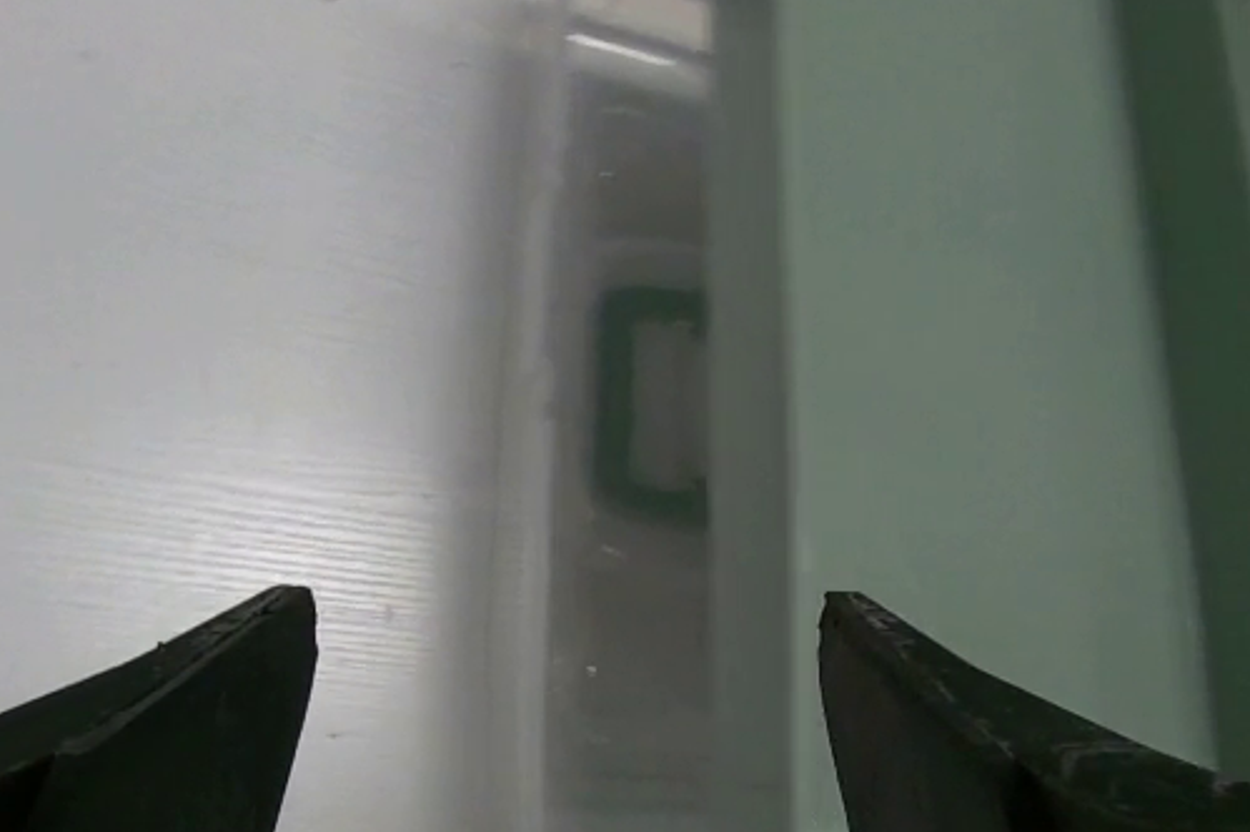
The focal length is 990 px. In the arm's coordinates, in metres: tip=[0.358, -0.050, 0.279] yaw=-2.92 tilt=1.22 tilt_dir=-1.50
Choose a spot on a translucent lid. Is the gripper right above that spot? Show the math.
Translucent lid: pixel (617, 517)
Spot straight below the gripper: (334, 730)
Offset right in the image: about 0.116 m
Offset up in the image: about 0.098 m
Image right, in the arm's axes = (cos(yaw), sin(yaw)) = (cos(-2.92), sin(-2.92)) = (-0.976, -0.220)
Image up, in the arm's axes = (-sin(yaw), cos(yaw)) = (0.220, -0.976)
Move = offset right * image right + offset up * image up = 0.116 * (-0.976, -0.220) + 0.098 * (0.220, -0.976) = (-0.092, -0.121) m
New position = tip + move = (0.358, -0.050) + (-0.092, -0.121) = (0.266, -0.171) m
Length of the move = sqrt((-0.092)^2 + (-0.121)^2) = 0.152 m
Lined up (within 0.02 m)? 0.152 >= 0.02, so no
